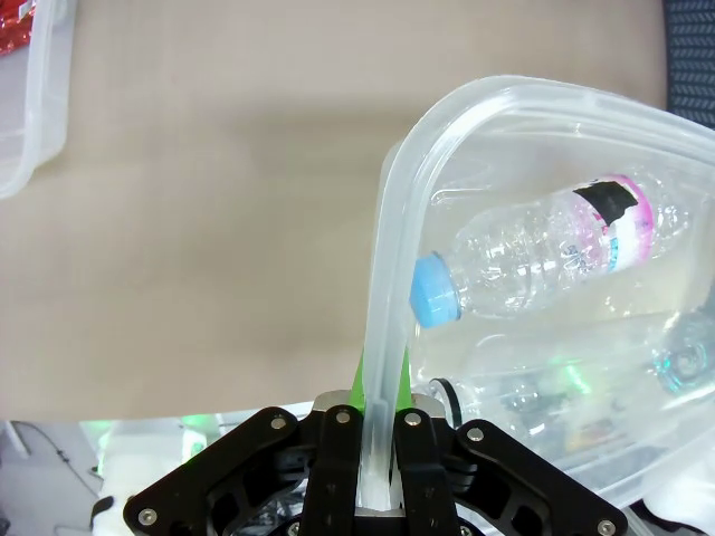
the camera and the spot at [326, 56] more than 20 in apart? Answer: nope
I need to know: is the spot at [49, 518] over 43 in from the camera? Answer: yep
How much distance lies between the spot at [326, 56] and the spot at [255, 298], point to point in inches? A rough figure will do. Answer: about 9 in
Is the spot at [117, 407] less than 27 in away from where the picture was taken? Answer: yep
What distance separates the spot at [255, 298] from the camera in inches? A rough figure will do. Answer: about 15 in
